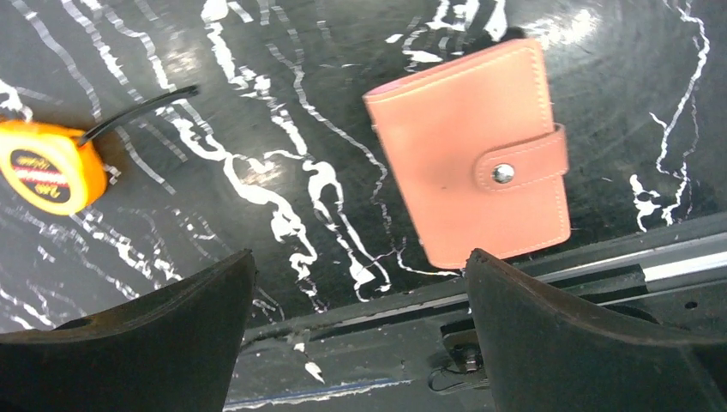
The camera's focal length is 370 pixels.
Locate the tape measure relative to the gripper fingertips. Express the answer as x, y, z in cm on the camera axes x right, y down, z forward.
(-18.6, -4.7, 7.2)
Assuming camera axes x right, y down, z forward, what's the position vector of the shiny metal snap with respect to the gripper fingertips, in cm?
(6.6, -3.6, 2.2)
